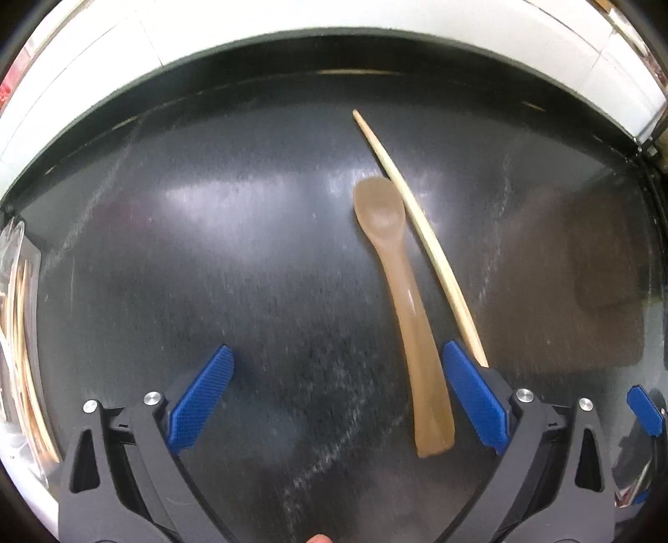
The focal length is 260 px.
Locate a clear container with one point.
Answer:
[17,334]

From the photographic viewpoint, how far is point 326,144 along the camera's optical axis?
0.145 metres

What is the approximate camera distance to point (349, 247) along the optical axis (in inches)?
4.94

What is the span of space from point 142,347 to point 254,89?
0.686 ft

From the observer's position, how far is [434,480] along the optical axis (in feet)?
0.297

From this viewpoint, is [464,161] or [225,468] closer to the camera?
[225,468]

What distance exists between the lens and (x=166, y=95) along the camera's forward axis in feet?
0.551

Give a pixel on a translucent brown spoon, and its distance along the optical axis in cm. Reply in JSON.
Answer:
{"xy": [407, 309], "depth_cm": 10.9}

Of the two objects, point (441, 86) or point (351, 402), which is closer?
point (351, 402)

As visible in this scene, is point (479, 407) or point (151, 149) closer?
point (479, 407)

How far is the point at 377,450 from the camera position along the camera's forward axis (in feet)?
0.320

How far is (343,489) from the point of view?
9.2 centimetres

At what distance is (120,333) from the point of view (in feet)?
0.378

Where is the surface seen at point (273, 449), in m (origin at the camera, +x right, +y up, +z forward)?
(-0.028, -0.083, 0.099)

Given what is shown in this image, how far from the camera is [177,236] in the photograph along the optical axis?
0.131m

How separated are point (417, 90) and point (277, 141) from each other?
0.124 m

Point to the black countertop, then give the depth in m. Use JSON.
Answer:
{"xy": [251, 272], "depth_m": 0.123}

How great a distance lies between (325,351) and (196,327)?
66 millimetres

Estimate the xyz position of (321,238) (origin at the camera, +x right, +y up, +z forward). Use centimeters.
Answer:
(-0.6, 1.7, 12.7)

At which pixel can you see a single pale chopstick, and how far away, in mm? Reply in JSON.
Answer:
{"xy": [422, 234], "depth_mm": 121}

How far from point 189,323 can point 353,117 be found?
162mm
